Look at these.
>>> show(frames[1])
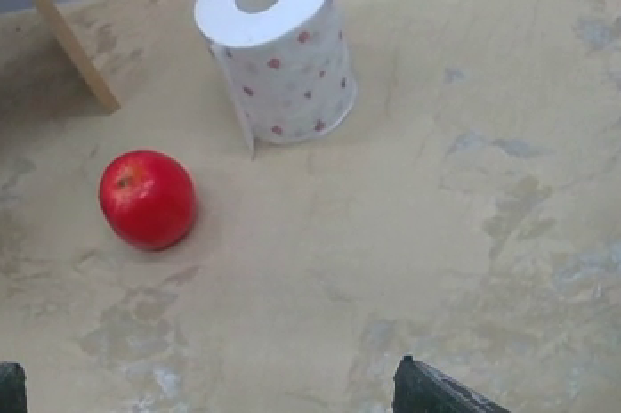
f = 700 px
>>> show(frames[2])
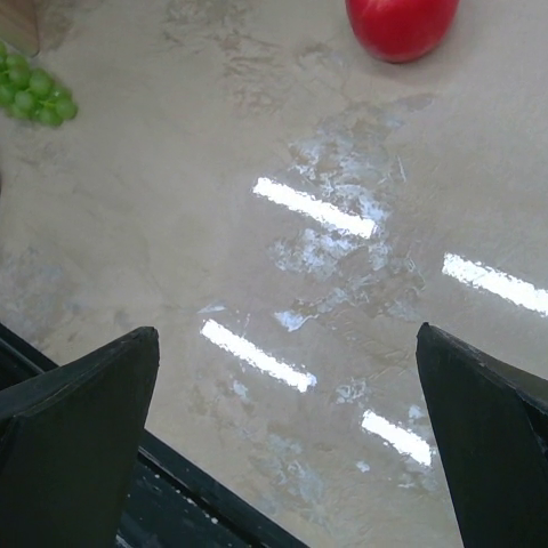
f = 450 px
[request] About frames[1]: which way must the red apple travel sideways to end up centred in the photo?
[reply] right
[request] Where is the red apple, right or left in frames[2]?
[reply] right
